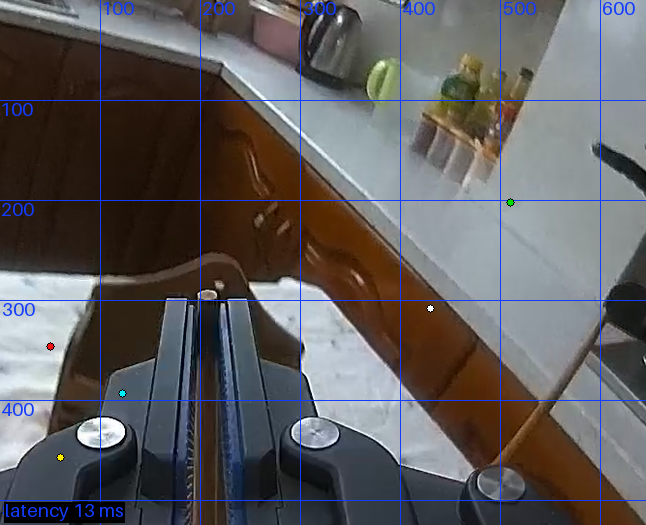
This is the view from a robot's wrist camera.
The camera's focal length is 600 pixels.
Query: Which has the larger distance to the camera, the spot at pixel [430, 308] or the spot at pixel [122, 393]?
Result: The spot at pixel [430, 308]
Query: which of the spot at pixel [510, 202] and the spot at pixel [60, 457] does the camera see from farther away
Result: The spot at pixel [510, 202]
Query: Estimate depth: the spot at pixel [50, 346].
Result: 50.2 centimeters
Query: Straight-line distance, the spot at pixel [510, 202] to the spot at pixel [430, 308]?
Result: 43.2 centimeters
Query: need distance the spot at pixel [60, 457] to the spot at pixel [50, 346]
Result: 47.8 centimeters
